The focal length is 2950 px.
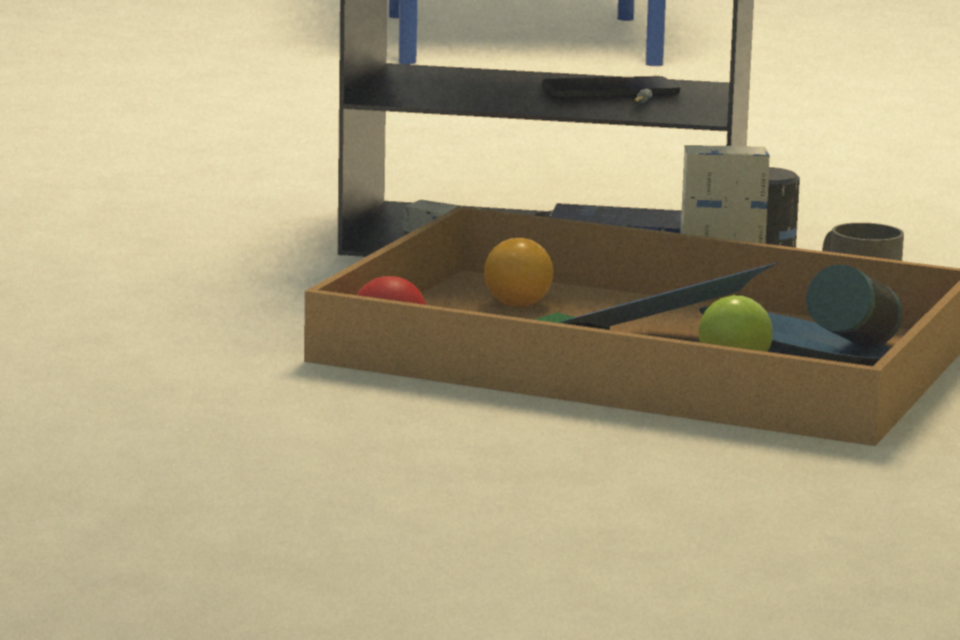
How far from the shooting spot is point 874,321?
298.9 centimetres

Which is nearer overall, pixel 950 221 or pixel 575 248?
pixel 575 248

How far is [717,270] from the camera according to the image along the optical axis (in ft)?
10.610

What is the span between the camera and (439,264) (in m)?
3.291

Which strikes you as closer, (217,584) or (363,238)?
(217,584)

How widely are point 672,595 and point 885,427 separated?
19.08 inches

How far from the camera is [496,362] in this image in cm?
292.7

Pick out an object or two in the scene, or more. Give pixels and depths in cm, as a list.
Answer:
- phone (609, 86): 345.5 cm
- plate (670, 299): 293.3 cm

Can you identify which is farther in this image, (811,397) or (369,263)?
(369,263)

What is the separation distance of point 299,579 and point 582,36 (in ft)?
7.989

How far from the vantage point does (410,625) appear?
2.339m

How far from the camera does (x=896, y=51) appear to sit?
4.689 metres

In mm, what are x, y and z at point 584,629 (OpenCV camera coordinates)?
(83, 245, 2340)

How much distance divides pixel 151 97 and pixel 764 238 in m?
1.258

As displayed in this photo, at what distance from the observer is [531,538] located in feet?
8.315

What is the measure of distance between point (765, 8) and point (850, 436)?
2326mm

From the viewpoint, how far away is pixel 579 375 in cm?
289.6

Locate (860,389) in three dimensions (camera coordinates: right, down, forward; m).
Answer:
(0.359, 0.066, 2.786)
